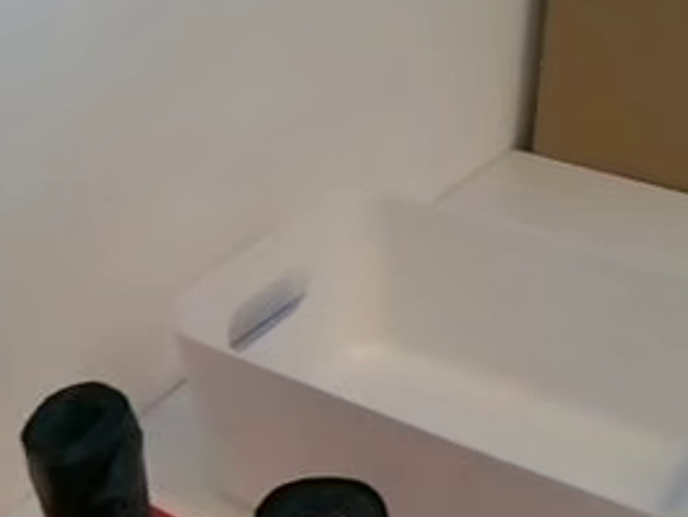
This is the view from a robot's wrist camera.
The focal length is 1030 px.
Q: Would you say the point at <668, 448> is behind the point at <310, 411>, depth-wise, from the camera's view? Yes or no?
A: yes
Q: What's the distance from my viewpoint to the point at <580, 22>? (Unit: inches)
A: 36.9 inches
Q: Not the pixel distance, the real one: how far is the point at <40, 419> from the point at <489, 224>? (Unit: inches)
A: 12.6 inches
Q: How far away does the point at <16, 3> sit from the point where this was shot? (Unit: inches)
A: 19.5 inches
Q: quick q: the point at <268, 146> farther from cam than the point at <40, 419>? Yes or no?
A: yes
